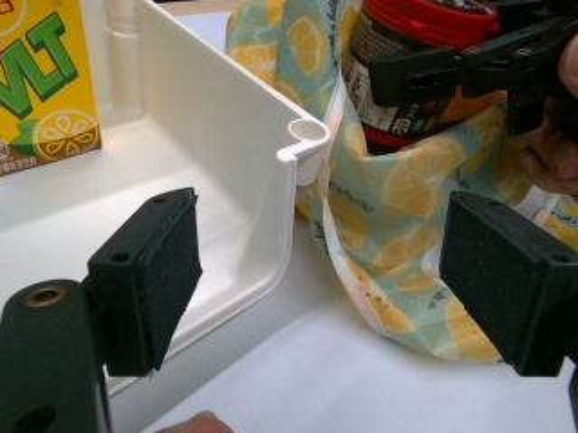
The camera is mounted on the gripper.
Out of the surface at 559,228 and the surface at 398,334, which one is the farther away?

Ranking the surface at 559,228 and the surface at 398,334 by depth, the farther comes out as the surface at 559,228.

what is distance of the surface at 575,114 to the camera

The camera depth at the surface at 575,114 is 7.5 inches.

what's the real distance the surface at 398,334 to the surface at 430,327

The Euclidean distance from the surface at 398,334 to the surface at 430,327 measures 0.7 inches.

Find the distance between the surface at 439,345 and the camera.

The distance between the lens and the surface at 439,345 is 7.3 inches.

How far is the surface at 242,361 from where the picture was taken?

The range from the camera to the surface at 242,361 is 6.9 inches.

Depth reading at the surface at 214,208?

From where the picture was taken, the surface at 214,208 is about 9.3 inches away.

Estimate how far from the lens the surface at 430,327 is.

The camera depth at the surface at 430,327 is 7.6 inches.

